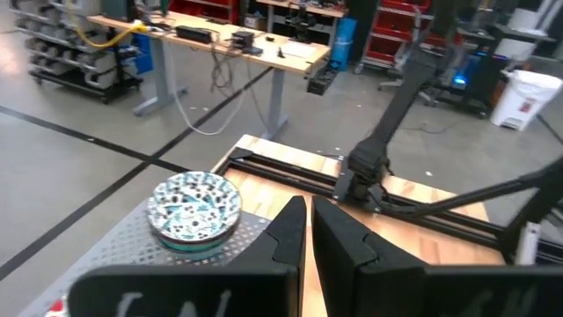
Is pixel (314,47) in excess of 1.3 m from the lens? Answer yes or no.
Yes
